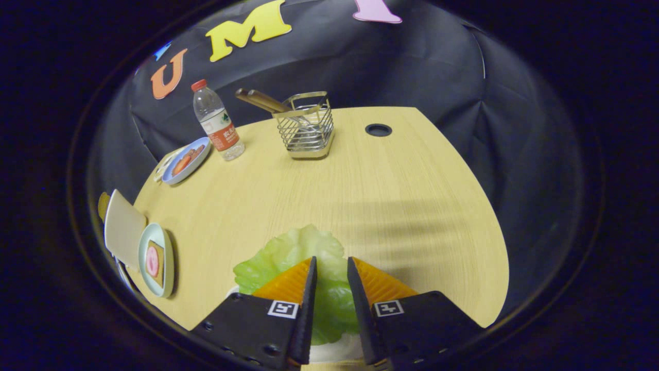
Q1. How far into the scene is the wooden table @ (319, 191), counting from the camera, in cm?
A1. Maybe 22.8 centimetres.

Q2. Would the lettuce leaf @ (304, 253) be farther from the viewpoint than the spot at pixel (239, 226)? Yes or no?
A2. no

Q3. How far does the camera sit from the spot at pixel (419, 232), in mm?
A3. 163 millimetres or so.

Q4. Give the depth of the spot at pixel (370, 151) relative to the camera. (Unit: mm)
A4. Looks like 279 millimetres.

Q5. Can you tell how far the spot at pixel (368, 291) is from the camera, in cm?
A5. It's roughly 8.4 centimetres from the lens.

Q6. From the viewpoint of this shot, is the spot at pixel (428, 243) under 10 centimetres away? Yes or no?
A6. no

